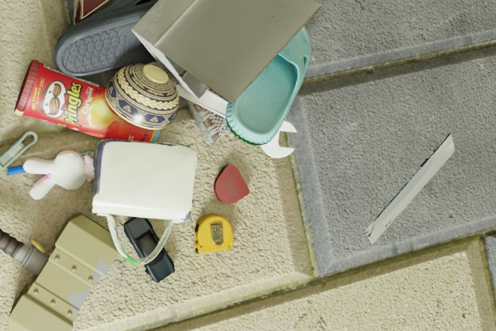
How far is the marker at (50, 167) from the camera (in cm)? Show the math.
Edge pixels: (6, 168), (94, 167)
Real size across the view ~ 13.6 cm
Size in the image = sqrt((94 - 6)**2 + (168 - 167)**2) = 88 px
Focal length ~ 690 px
Distance from the camera = focal length * real size / size in the image = 690 * 13.6 / 88 = 106.6 cm
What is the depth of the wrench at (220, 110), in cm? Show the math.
Edge pixels: (178, 93), (294, 148)
Real size across the view ~ 20.4 cm
Size in the image = sqrt((294 - 178)**2 + (148 - 93)**2) = 128 px
Distance from the camera = focal length * real size / size in the image = 690 * 20.4 / 128 = 110.0 cm
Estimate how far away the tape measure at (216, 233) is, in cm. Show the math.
Edge pixels: (213, 214), (213, 251)
Real size across the view ~ 6.1 cm
Size in the image = 251 - 214 = 37 px
Distance from the camera = focal length * real size / size in the image = 690 * 6.1 / 37 = 113.8 cm
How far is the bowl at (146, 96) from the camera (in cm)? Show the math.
Edge pixels: (105, 97), (179, 97)
Real size across the view ~ 10.9 cm
Size in the image = 179 - 105 = 74 px
Distance from the camera = focal length * real size / size in the image = 690 * 10.9 / 74 = 101.6 cm
